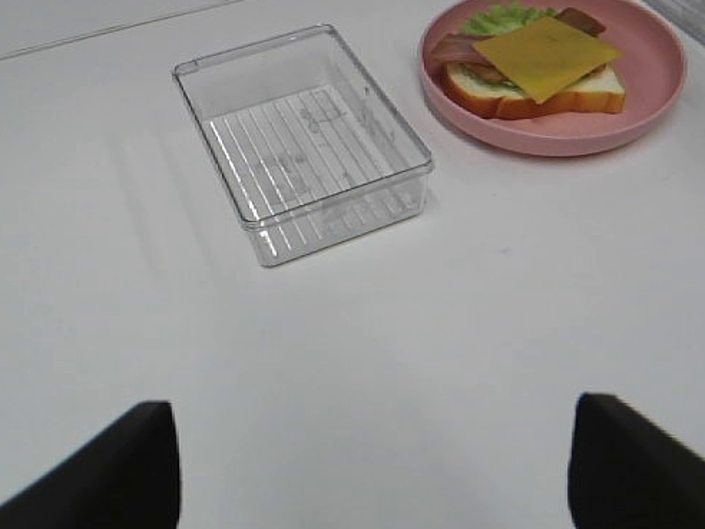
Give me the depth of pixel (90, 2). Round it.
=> 71cm
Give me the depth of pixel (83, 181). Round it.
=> 54cm
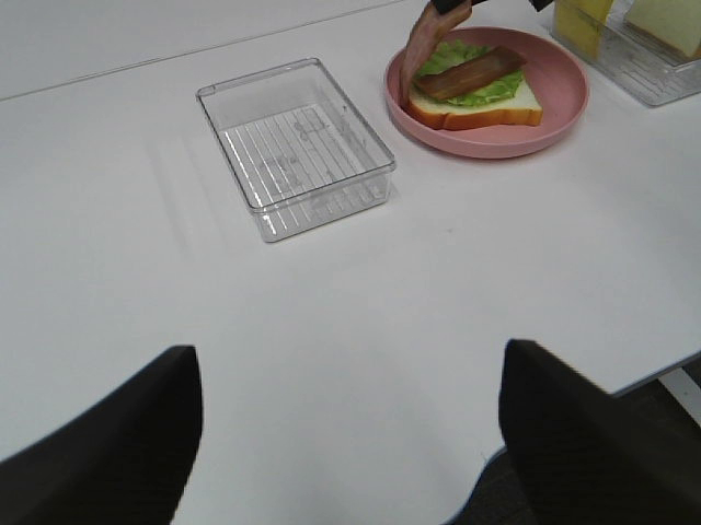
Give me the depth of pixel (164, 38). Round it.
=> 70cm
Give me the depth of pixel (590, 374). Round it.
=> 38cm
